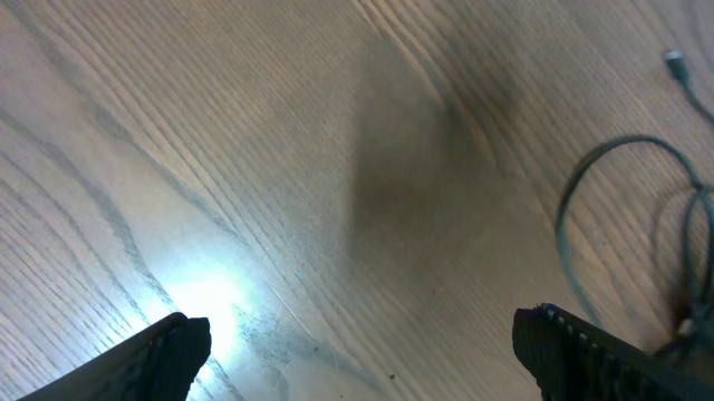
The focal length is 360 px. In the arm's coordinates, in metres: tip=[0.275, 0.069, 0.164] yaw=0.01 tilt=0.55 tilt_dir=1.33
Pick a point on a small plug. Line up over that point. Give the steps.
Small plug: at (675, 61)
Going straight down, the gripper lands at: (322, 265)
Gap right in the image: about 0.305 m
Gap up in the image: about 0.175 m
Image right, in the arm's axes = (cos(yaw), sin(yaw)) = (cos(0.01), sin(0.01)) = (1.000, 0.010)
Image up, in the arm's axes = (-sin(yaw), cos(yaw)) = (-0.010, 1.000)
Move = gap right * image right + gap up * image up = 0.305 * (1.000, 0.010) + 0.175 * (-0.010, 1.000) = (0.303, 0.178) m
New position = tip + move = (0.275, 0.069) + (0.303, 0.178) = (0.578, 0.247) m
Length of the move = sqrt(0.303^2 + 0.178^2) = 0.351 m
Lined up before the move (within 0.02 m)? 0.351 >= 0.02, so no
